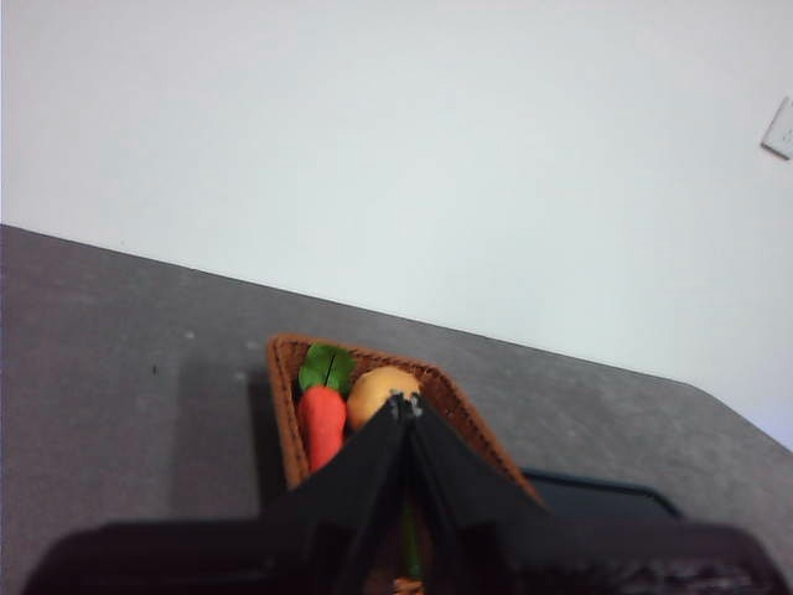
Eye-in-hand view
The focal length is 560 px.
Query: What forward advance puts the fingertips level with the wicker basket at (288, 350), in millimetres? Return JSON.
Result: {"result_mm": 351}
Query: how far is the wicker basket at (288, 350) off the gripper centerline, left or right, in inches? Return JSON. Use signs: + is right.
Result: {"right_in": -4.3}
